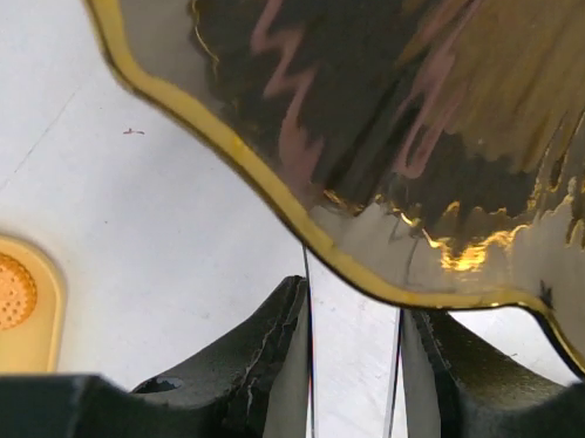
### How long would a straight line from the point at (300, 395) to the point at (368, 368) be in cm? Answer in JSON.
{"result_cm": 24.6}

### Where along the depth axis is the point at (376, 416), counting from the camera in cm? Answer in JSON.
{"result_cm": 34.3}

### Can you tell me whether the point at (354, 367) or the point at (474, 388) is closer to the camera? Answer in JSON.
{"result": "point at (474, 388)"}

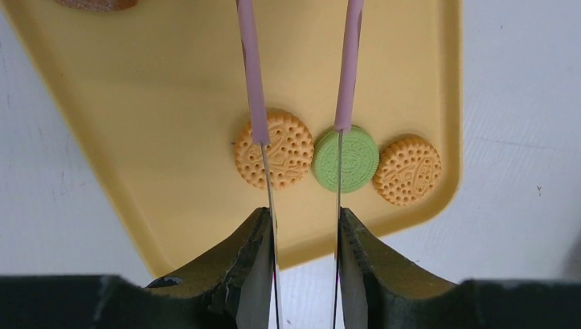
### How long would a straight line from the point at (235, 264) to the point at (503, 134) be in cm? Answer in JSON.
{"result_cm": 24.5}

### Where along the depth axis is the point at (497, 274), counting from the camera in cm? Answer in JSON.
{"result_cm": 31.7}

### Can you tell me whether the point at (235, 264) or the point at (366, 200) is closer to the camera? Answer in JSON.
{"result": "point at (235, 264)"}

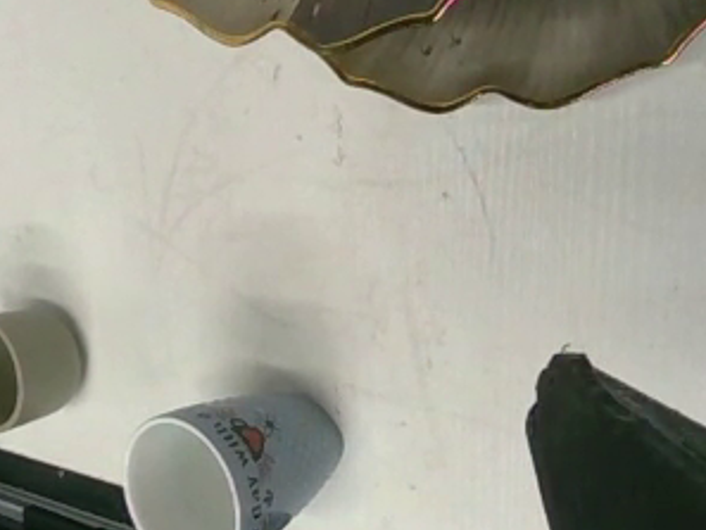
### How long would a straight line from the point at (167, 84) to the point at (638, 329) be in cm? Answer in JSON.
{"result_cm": 26.3}

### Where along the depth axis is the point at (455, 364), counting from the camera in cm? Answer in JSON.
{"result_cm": 44.7}

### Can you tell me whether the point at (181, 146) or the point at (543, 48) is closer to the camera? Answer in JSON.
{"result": "point at (543, 48)"}

